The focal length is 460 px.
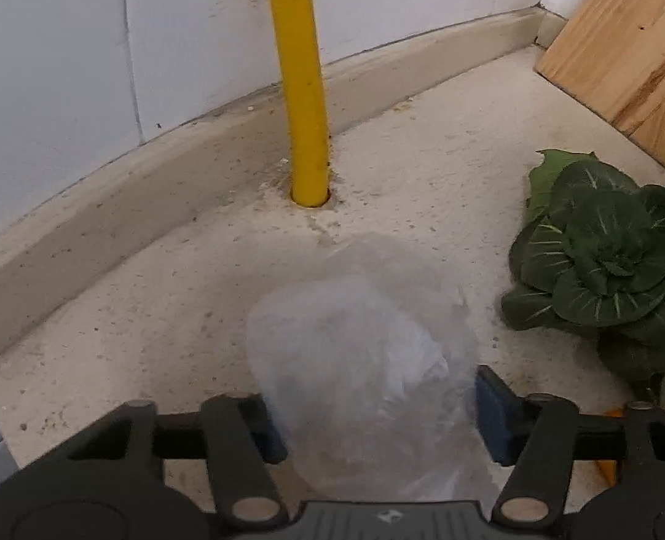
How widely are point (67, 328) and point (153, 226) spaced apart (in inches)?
2.40

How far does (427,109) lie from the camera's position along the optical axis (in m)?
0.303

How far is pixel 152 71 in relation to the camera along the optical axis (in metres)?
0.165

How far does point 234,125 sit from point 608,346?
0.625ft

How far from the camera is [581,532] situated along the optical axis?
0.048 meters

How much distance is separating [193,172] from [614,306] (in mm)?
190

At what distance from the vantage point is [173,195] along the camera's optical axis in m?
0.199

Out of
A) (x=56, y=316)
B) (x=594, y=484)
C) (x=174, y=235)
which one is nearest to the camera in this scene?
(x=594, y=484)

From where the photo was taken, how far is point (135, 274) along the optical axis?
193 millimetres

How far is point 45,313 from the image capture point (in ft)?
0.562

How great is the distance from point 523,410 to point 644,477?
45mm

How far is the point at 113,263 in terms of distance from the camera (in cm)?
19.1

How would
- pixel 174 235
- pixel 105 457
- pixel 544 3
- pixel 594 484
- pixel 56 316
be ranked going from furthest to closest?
1. pixel 544 3
2. pixel 174 235
3. pixel 56 316
4. pixel 594 484
5. pixel 105 457

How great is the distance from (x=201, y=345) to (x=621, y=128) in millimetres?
373

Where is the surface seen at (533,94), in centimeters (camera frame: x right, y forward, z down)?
(16.8, 34.4, -15.0)

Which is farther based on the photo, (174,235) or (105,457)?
(174,235)

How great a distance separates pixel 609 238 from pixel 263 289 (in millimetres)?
150

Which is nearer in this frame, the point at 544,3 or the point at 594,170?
the point at 594,170

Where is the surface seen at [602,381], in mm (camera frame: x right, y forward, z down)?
(123, 181, 53)

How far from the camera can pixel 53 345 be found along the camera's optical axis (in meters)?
0.167

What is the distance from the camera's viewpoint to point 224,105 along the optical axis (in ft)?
0.681

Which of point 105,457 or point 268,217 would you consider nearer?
point 105,457

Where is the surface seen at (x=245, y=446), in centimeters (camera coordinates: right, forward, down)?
(-1.7, 8.2, 3.3)
